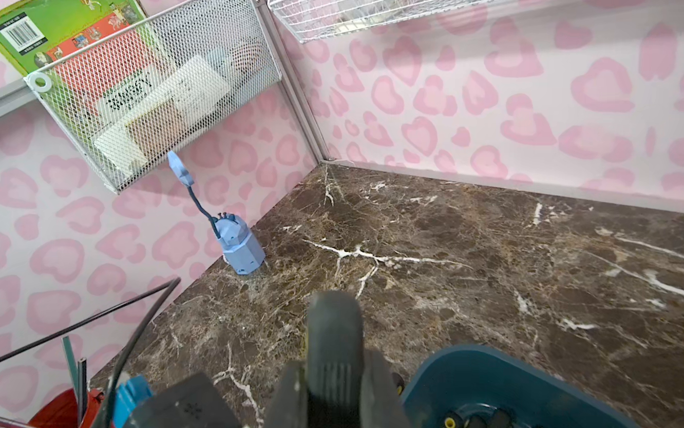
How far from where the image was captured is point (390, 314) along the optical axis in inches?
17.51

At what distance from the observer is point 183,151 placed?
2.105ft

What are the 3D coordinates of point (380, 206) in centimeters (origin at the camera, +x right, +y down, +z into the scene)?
(6.6, -1.5, 61.3)

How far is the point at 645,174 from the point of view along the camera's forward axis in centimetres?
43.9

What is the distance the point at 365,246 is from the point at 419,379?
259 millimetres

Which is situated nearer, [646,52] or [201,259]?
[646,52]

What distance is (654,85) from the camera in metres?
0.379

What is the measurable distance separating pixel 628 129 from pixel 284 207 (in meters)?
0.559

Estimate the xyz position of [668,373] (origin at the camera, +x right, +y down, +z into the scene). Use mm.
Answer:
(263, 119, 309)

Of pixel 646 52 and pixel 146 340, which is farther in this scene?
pixel 146 340

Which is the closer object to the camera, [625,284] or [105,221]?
[625,284]

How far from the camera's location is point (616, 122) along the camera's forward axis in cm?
42.3

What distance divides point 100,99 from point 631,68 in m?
0.648

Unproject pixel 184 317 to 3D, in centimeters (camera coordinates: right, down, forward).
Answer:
(-27.1, 16.3, 58.8)

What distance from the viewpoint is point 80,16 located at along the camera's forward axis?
44.1cm

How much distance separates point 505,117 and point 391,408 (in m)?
0.511

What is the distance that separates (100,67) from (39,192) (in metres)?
0.225

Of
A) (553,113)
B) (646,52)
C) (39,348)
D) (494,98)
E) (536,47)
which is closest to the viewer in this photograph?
(646,52)

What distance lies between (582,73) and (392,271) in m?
0.322

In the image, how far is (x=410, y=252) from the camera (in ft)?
1.669

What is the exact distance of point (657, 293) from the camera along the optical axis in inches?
13.95

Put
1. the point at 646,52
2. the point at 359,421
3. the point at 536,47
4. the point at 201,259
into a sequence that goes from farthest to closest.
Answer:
the point at 201,259 > the point at 536,47 > the point at 646,52 > the point at 359,421

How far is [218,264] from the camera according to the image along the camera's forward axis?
2.172ft
